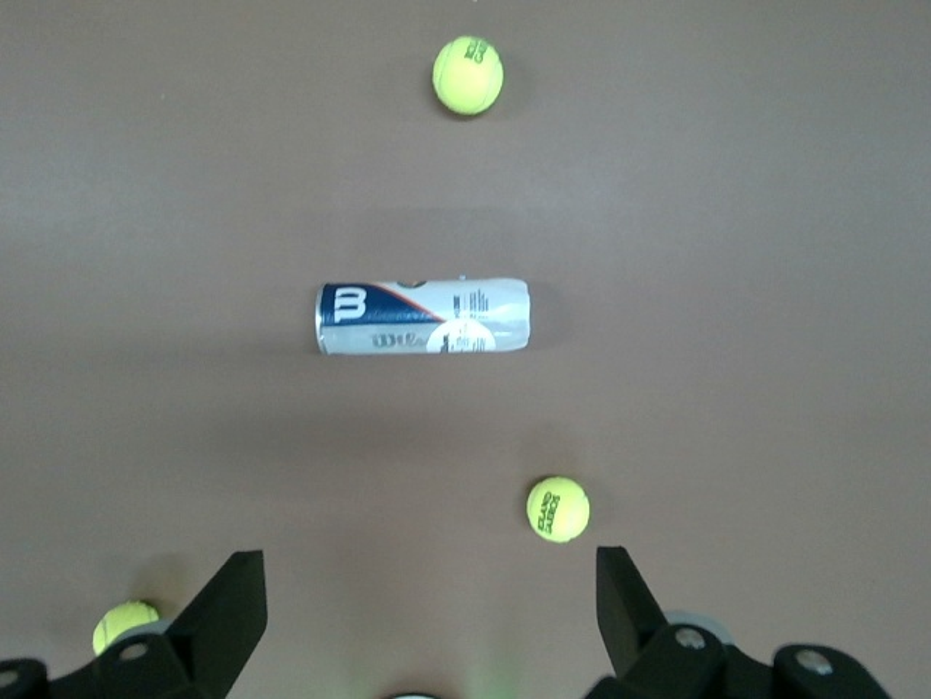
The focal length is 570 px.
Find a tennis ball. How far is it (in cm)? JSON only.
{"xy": [467, 66], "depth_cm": 52.0}
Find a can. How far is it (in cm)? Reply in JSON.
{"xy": [451, 316], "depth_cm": 55.2}
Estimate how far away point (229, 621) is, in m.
0.126
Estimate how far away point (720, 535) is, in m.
0.663
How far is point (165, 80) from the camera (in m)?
0.582
